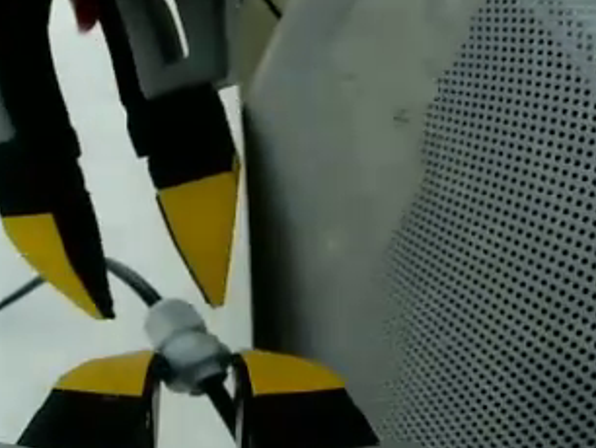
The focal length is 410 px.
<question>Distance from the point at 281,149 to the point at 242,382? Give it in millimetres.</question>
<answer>220</answer>
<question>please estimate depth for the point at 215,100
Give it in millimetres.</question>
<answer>91</answer>
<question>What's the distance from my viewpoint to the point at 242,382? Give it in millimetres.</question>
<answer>94</answer>
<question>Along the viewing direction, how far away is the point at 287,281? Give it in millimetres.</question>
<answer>279</answer>
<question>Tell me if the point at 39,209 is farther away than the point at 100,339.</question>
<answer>No</answer>
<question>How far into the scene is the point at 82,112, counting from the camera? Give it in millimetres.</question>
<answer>331</answer>
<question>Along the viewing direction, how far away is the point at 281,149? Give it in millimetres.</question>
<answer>294</answer>
